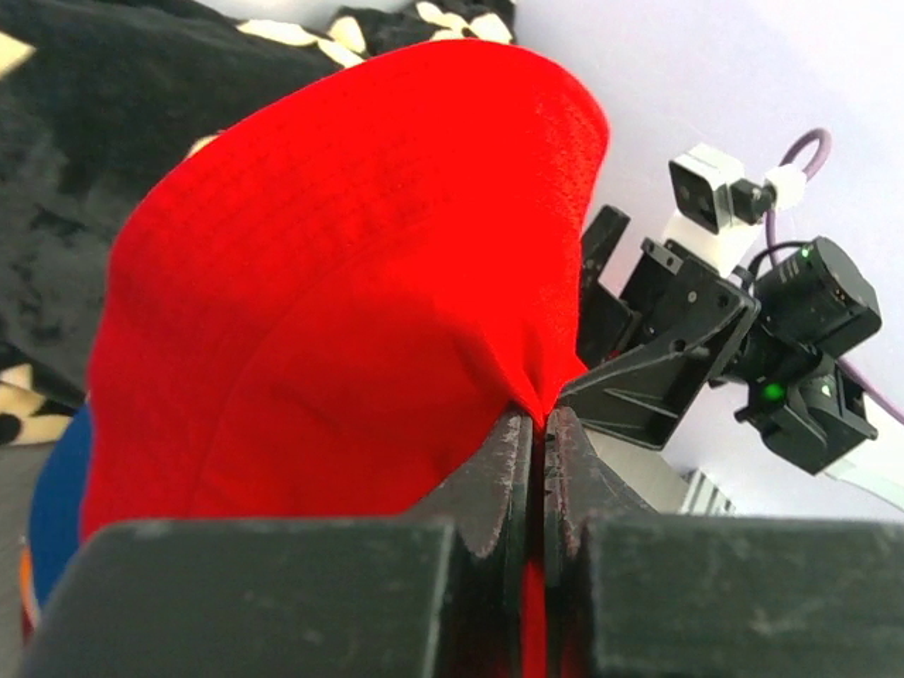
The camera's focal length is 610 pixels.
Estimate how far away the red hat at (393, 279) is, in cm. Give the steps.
True size ≈ 12.4 cm
Edges: (106, 301), (580, 265)
Size in pixels = √((580 - 106)² + (301 - 265)²) = 475 px
Depth = focal length × true size / size in pixels = 610 × 12.4 / 475 = 15.9 cm
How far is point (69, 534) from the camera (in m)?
0.34
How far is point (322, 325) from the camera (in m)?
0.15
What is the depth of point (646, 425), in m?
0.35
